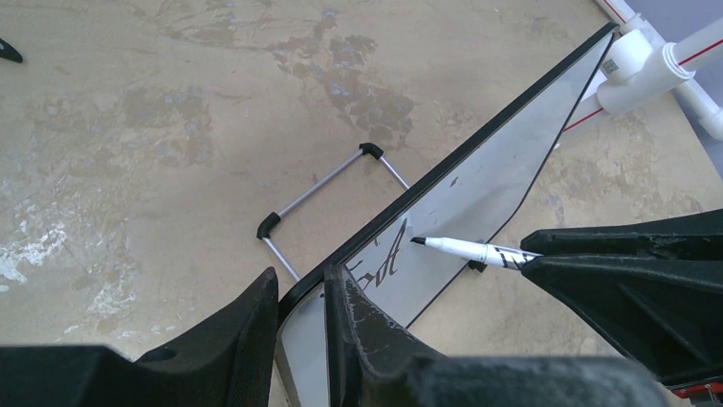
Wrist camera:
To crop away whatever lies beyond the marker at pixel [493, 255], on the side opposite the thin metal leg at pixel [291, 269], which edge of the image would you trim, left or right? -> right
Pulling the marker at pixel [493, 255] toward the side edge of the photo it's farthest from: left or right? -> left
